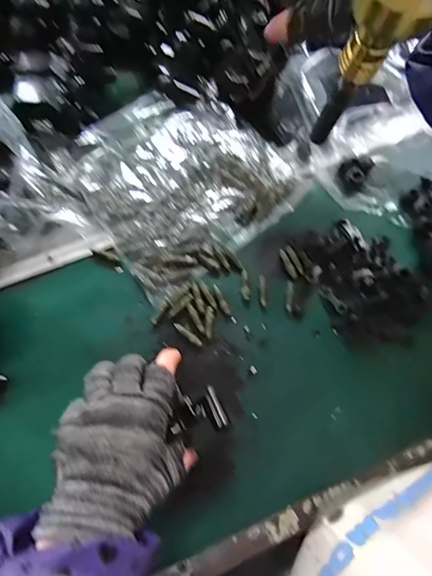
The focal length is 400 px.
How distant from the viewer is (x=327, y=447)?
335 millimetres

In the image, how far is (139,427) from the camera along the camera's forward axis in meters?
0.261

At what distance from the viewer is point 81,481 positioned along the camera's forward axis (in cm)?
23.5

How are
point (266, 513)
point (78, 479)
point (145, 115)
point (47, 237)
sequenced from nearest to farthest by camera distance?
point (78, 479) < point (266, 513) < point (47, 237) < point (145, 115)

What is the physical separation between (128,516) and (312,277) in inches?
9.61

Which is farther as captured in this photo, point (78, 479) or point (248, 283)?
point (248, 283)

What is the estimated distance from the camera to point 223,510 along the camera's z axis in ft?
1.041

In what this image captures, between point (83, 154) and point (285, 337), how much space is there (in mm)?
281

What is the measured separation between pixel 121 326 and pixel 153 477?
15.0cm

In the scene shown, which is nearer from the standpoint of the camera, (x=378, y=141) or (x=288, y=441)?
(x=288, y=441)

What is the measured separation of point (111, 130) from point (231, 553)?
41.4 centimetres

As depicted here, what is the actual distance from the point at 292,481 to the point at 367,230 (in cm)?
23.9

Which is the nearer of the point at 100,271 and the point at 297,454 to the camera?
the point at 297,454

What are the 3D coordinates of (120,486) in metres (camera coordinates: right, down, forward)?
(-0.056, 0.117, 0.235)

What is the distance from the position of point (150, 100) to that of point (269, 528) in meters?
0.433

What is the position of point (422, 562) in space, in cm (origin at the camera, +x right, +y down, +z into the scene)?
(10.9, 14.5, 21.1)

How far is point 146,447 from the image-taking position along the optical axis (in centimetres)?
25.8

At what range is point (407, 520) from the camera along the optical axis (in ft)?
0.776

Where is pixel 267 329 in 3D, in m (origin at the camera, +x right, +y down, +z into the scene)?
(0.047, 0.038, 0.366)

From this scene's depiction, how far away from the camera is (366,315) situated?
14.28 inches

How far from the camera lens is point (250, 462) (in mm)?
330

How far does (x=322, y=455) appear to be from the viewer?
0.332 meters

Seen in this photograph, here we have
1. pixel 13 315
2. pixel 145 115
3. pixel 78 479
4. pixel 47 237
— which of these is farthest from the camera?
pixel 145 115
